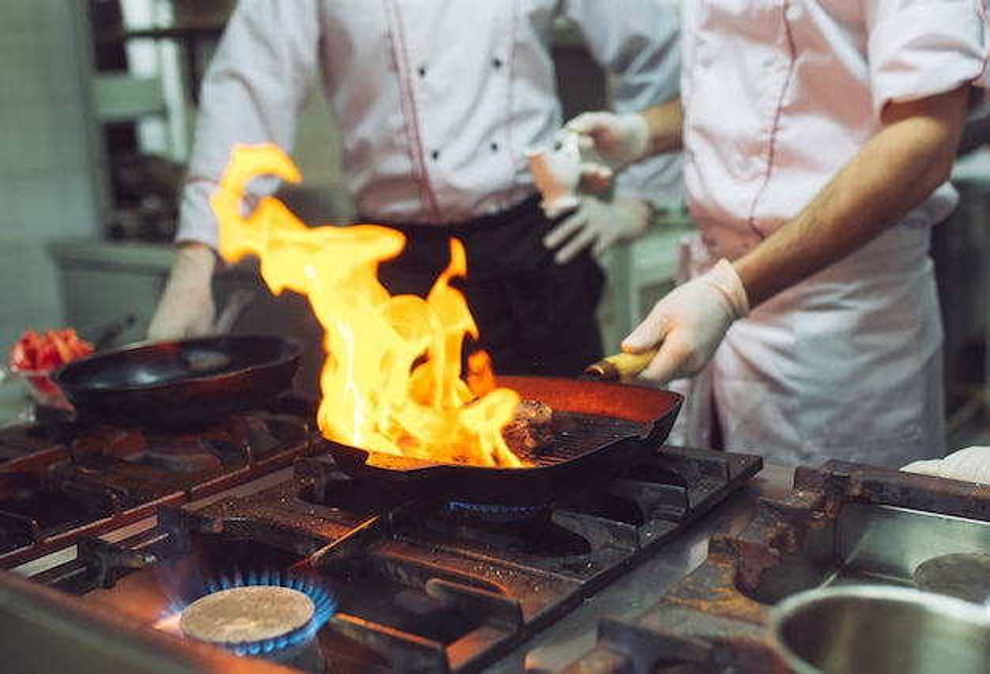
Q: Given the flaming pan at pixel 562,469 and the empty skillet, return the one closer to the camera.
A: the flaming pan
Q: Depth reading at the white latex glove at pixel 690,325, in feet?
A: 5.2 feet
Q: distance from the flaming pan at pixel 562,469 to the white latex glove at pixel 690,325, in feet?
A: 1.2 feet
